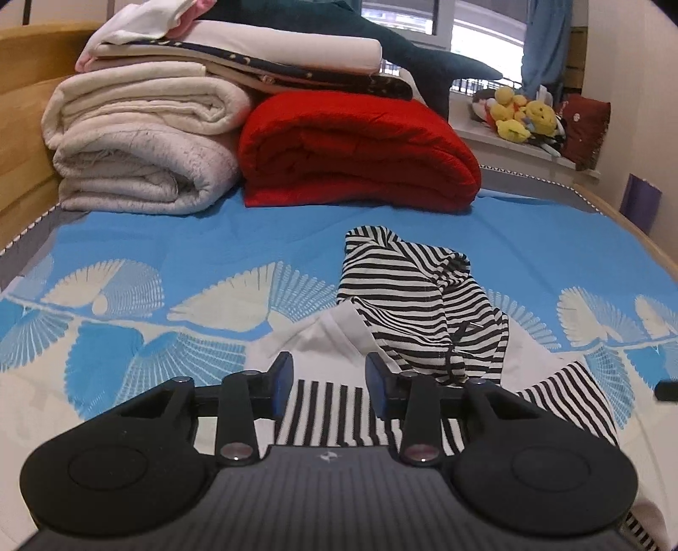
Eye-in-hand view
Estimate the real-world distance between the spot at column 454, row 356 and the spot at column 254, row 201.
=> Approximately 55.0 centimeters.
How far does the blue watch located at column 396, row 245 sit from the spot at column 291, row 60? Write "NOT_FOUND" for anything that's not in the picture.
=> NOT_FOUND
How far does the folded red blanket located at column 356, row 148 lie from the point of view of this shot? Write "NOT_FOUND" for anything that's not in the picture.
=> Approximately 61.6 centimeters.
